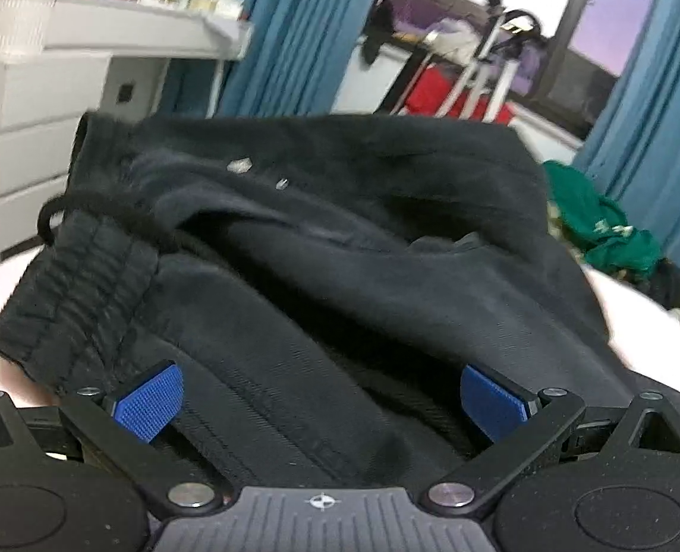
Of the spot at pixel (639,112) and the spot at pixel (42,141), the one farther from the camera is the spot at pixel (639,112).
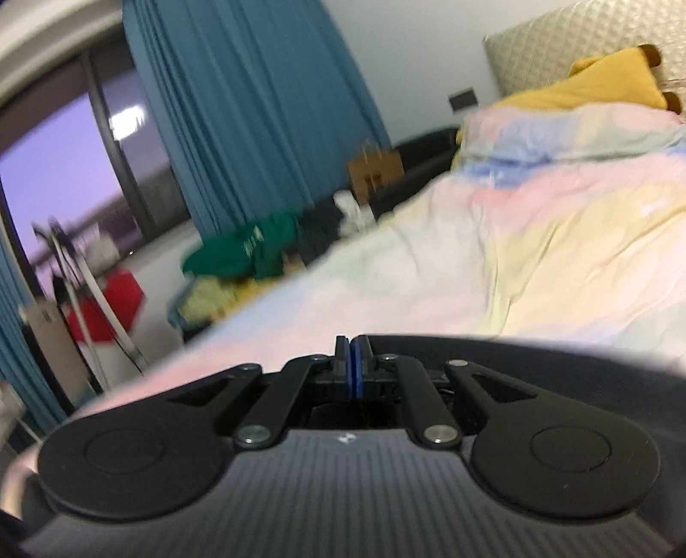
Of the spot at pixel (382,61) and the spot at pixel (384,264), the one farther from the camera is the spot at pixel (382,61).
